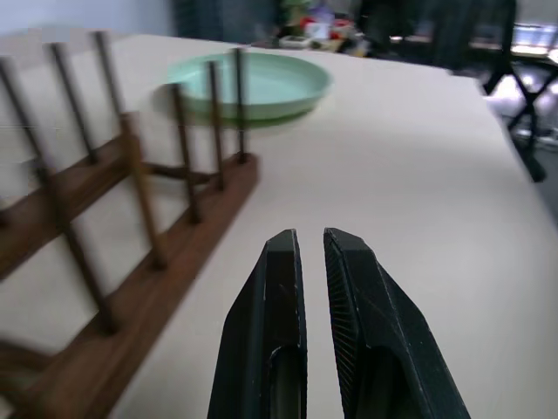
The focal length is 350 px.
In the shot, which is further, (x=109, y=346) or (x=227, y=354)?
(x=109, y=346)

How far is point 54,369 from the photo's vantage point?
0.126 metres

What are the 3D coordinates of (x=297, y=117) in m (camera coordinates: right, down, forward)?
(0.020, -0.097, 0.365)

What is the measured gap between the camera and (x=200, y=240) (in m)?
0.188

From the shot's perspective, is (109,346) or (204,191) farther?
(204,191)

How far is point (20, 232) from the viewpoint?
7.37 inches

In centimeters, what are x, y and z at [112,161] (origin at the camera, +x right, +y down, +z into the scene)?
(-12.2, -3.6, 25.2)

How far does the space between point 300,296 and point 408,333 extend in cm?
2.1

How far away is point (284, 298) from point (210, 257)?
0.138 m

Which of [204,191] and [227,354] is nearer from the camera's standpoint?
[227,354]

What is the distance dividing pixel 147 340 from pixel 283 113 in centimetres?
25.9

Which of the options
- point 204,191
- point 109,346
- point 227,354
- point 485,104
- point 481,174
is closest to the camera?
point 227,354

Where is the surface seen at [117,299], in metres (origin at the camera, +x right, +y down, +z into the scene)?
(-0.071, 0.040, 0.152)

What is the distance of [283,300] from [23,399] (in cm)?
9.4

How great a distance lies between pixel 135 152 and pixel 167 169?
0.128 meters

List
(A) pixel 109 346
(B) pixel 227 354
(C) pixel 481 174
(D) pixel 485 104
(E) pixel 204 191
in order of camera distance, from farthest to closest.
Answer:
1. (D) pixel 485 104
2. (C) pixel 481 174
3. (E) pixel 204 191
4. (A) pixel 109 346
5. (B) pixel 227 354

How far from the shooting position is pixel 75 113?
224 millimetres

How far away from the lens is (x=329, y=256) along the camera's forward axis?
0.091m

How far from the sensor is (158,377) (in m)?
0.143

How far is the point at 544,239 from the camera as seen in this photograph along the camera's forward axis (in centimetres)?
22.8

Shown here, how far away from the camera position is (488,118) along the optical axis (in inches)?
15.51

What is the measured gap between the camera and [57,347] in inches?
5.91

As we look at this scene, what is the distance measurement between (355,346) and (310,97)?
0.323 m
